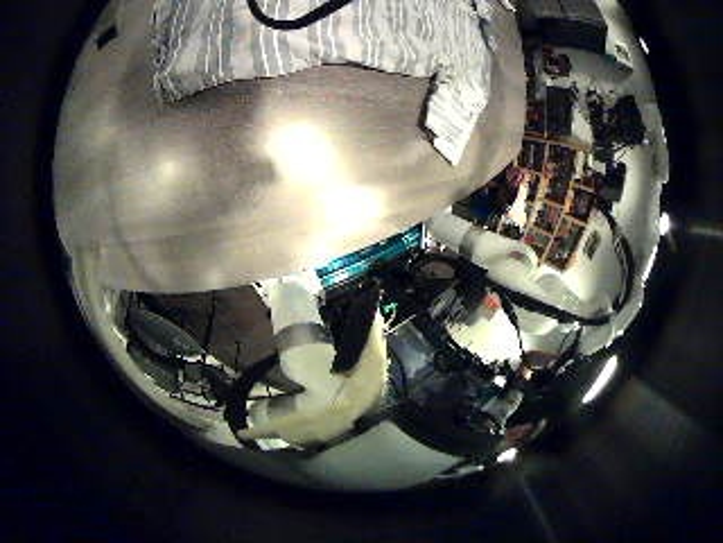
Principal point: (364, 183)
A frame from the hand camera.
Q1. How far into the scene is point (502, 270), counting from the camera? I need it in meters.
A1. 0.262m

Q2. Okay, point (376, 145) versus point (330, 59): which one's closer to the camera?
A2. point (330, 59)

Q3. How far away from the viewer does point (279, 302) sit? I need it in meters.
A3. 0.255m

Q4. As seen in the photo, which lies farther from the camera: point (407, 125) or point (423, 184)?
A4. point (423, 184)

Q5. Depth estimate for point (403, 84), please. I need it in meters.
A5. 0.232m

